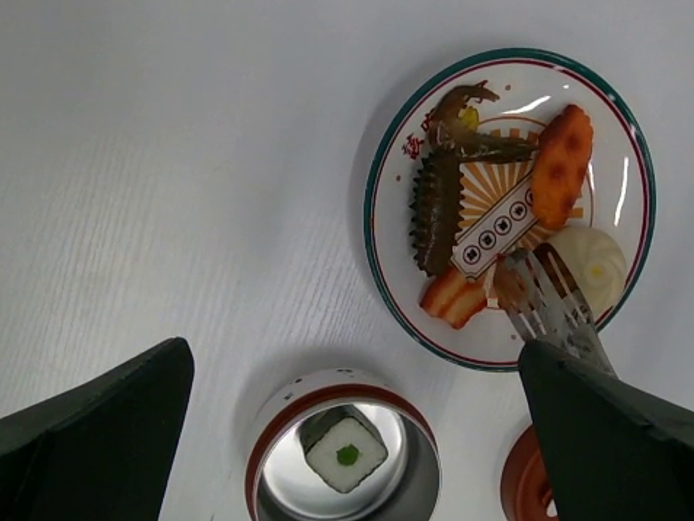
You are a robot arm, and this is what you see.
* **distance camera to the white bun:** 35 cm.
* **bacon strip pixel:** (456, 299)
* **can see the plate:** True.
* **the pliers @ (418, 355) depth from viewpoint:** Pliers not found.
